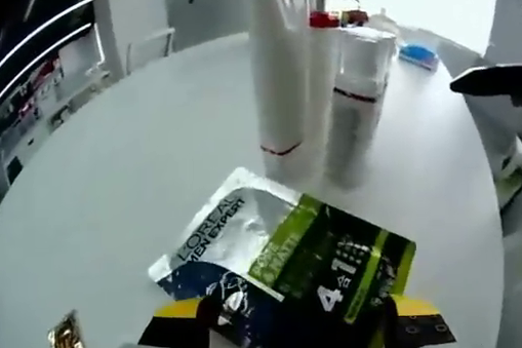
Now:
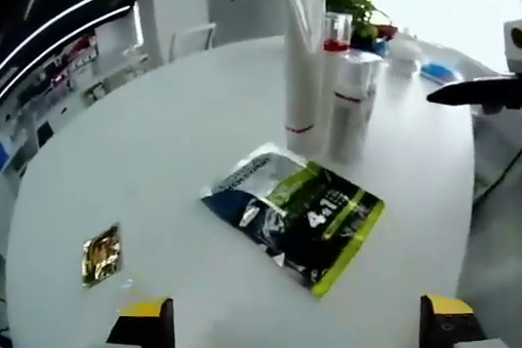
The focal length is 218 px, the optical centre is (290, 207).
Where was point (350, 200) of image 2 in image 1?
[371, 252]
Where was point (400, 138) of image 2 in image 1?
[407, 139]
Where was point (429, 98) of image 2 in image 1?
[451, 86]
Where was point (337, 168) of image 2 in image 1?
[340, 198]
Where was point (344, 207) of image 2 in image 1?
[365, 267]
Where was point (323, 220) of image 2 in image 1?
[341, 296]
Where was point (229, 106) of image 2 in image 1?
[184, 121]
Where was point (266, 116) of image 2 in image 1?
[231, 129]
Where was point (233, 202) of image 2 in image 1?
[201, 283]
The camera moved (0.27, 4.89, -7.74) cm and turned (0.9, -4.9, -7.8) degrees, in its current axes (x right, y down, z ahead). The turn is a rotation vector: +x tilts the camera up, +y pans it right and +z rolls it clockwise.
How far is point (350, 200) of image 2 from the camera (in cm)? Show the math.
Same point in image 1: (371, 252)
Lens distortion: too large to triangulate
Depth by eye ~ 21.0 cm
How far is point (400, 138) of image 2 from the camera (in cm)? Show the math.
Same point in image 1: (407, 139)
Lens distortion: too large to triangulate
Depth by eye ~ 29.6 cm
